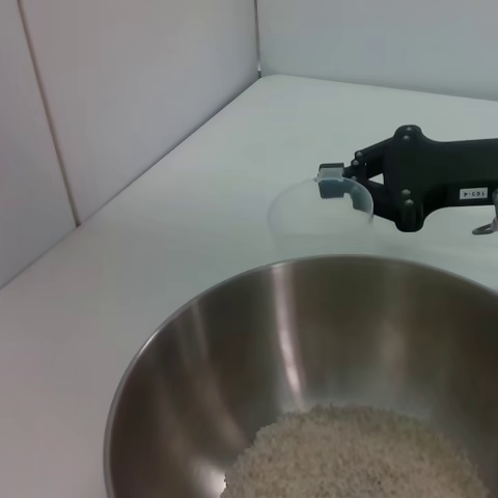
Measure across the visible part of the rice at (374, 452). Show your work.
Physical size ≈ 12.3 cm
Endpoints: (244, 452), (461, 452)
Apparent size = 461 - 244 = 217 px
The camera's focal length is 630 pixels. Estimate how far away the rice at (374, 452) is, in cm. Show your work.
Depth = focal length · physical size / apparent size = 630 · 12.3 / 217 = 35.7 cm
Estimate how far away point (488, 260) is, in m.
0.511
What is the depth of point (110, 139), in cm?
58.7
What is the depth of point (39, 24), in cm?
48.2
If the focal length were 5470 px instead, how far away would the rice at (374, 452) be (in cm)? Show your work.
Depth = focal length · physical size / apparent size = 5470 · 12.3 / 217 = 310.1 cm
